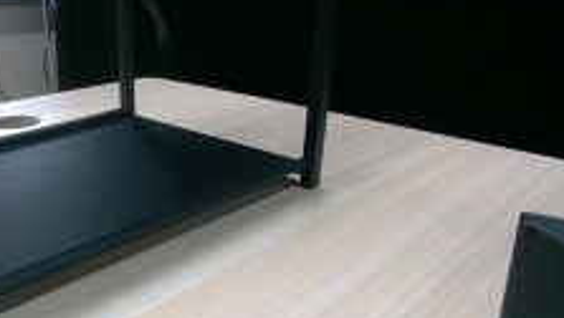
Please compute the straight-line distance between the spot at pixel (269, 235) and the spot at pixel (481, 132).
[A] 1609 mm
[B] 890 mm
[B] 890 mm
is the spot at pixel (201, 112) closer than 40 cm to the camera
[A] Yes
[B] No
[B] No
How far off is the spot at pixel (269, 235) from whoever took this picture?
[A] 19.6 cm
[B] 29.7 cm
[B] 29.7 cm
